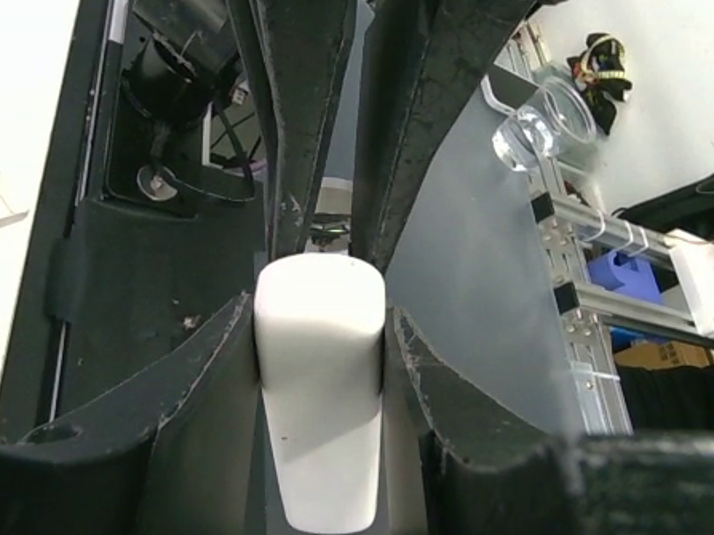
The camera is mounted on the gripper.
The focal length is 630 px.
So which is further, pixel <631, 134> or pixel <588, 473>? Pixel <631, 134>
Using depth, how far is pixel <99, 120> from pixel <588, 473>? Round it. 19 inches
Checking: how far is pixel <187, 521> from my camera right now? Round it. 3 inches
